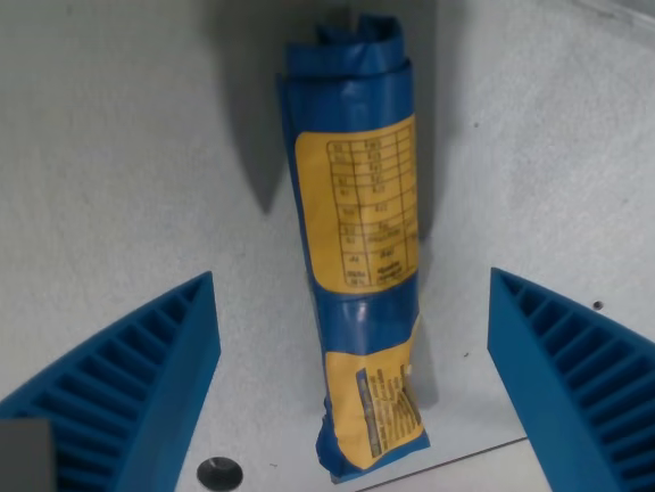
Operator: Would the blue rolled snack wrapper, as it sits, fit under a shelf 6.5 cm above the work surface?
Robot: yes
